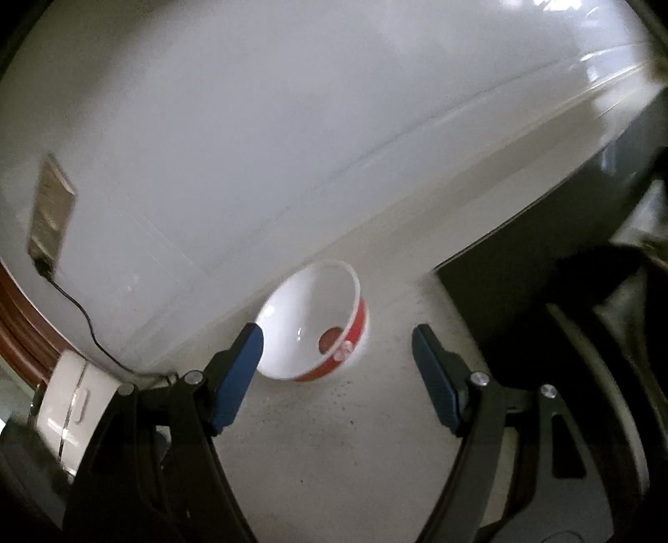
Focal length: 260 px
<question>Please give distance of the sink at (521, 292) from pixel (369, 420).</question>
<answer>About 15.2 cm, straight-line.</answer>
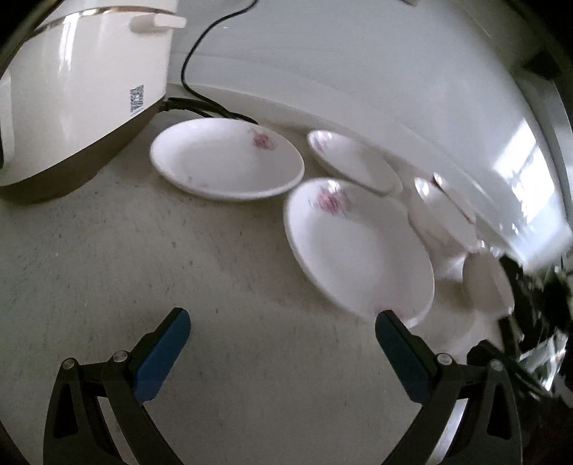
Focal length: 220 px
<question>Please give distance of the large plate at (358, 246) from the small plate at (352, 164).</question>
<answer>About 19.2 cm, straight-line.</answer>
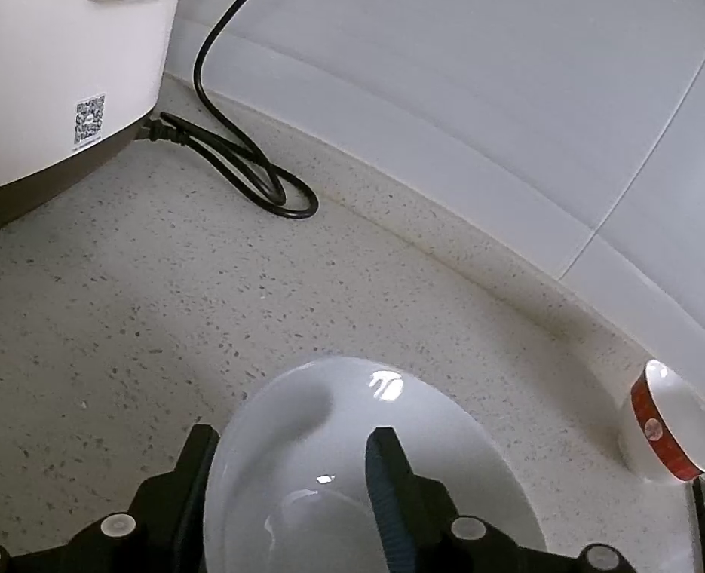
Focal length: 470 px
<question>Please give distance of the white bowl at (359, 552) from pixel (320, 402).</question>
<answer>About 5.4 cm, straight-line.</answer>
